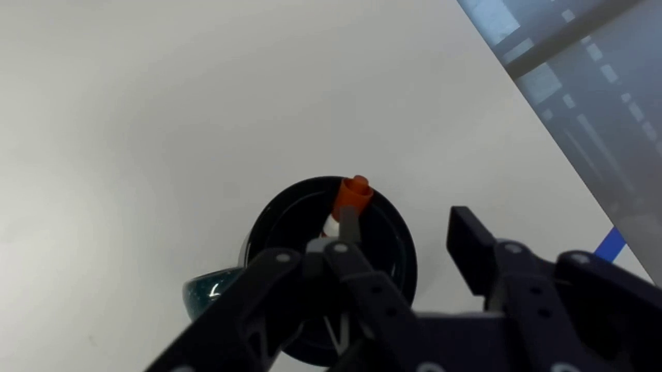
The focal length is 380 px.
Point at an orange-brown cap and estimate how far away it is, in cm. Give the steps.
Location: (355, 191)
Endpoints: (337, 194), (367, 204)
Span in the image = √((367 − 337)² + (204 − 194)²) = 32 px
Real span ≈ 1.8 cm
Distance from the camera = focal length × real span / span in the image = 380 × 1.8 / 32 = 21.4 cm
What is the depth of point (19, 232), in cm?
24.4
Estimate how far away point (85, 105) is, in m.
0.271
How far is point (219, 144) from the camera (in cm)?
29.7
